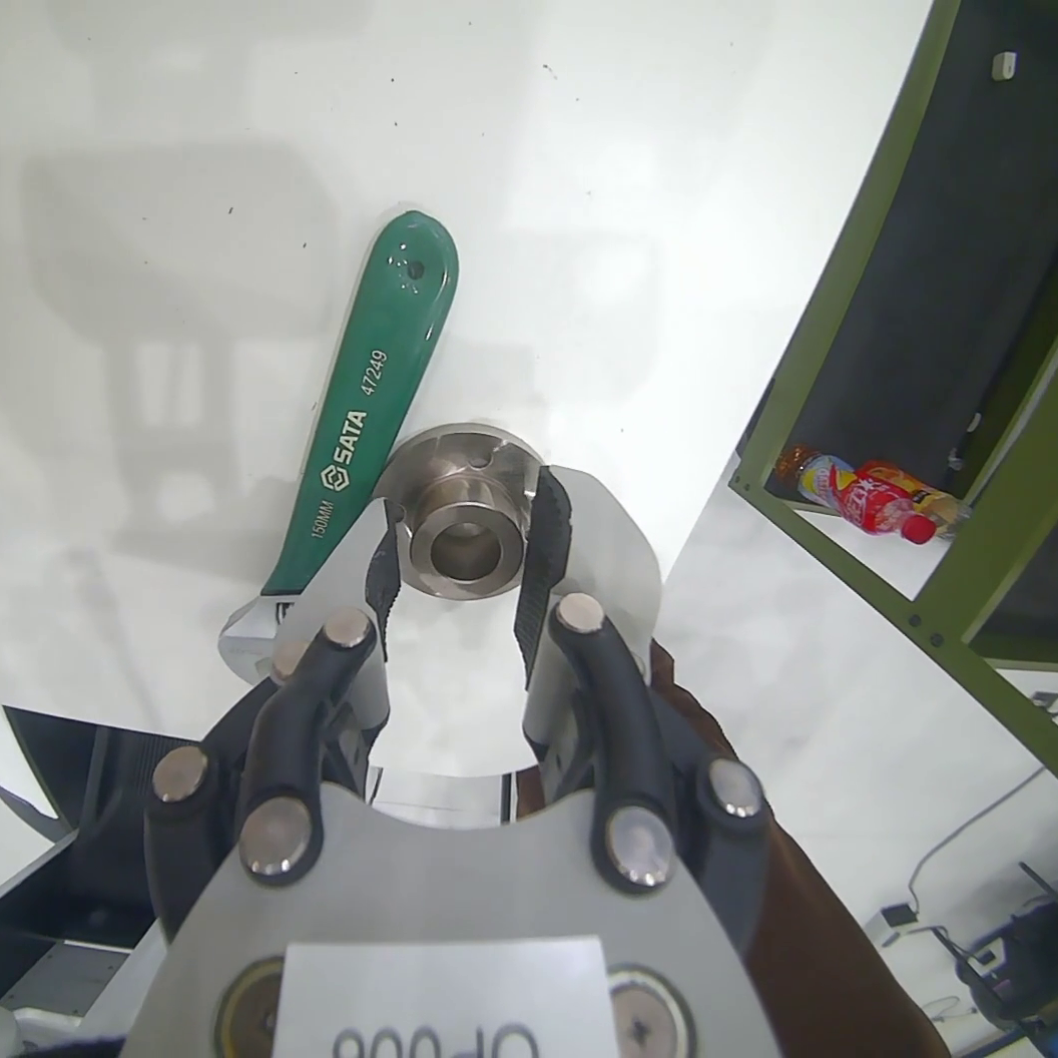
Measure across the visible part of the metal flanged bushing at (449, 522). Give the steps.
Real size ≈ 4.7 cm
Endpoints: (437, 596), (467, 424)
Size in pixels = √((467 − 437)² + (596 − 424)²) = 175 px
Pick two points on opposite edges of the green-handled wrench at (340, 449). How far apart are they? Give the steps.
Real size ≈ 2.0 cm
Endpoints: (313, 439), (384, 466)
Size in pixels = √((384 − 313)² + (466 − 439)²) = 76 px
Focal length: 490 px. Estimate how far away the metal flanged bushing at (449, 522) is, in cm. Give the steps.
Distance = focal length × real size / size in pixels = 490 × 4.7 / 175 = 13.2 cm
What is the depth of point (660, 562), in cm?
15.8
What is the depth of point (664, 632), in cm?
100.3
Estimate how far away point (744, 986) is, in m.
0.047
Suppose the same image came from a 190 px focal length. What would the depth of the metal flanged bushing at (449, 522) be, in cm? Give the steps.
Distance = focal length × real size / size in pixels = 190 × 4.7 / 175 = 5.1 cm
